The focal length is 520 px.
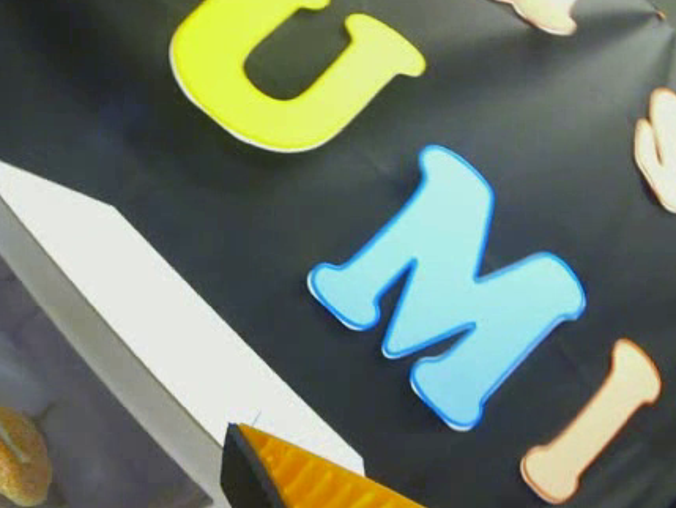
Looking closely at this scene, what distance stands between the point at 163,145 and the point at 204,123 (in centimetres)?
7.1

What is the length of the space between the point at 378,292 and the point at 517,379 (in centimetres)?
26.9

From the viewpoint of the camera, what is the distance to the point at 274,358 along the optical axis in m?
0.685

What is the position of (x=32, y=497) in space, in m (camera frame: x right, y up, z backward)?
(-0.208, -0.222, -0.296)

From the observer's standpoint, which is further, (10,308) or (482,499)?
(482,499)

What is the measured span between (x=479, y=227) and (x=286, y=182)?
293 mm

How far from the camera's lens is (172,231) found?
2.243ft

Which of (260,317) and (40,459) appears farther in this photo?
(260,317)

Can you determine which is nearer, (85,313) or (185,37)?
(85,313)

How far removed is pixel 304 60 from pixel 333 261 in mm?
336

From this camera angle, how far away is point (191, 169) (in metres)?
0.690

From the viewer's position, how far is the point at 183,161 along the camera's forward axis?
68.9 centimetres

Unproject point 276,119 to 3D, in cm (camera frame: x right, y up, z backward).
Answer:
(-7.9, 21.5, -69.8)

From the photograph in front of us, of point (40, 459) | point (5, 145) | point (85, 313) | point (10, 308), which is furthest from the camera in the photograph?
point (5, 145)

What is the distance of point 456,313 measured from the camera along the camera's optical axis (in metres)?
0.708

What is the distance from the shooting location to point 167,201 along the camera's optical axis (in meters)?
0.685

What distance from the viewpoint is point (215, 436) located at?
0.242 meters

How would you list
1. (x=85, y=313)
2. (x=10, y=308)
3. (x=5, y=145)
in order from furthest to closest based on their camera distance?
(x=5, y=145) → (x=10, y=308) → (x=85, y=313)

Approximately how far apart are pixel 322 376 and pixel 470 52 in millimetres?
597

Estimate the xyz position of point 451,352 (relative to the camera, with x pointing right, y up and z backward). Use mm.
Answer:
(171, -152, -705)

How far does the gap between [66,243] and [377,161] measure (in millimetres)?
500

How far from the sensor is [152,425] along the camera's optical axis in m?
0.243

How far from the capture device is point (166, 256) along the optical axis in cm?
68.0
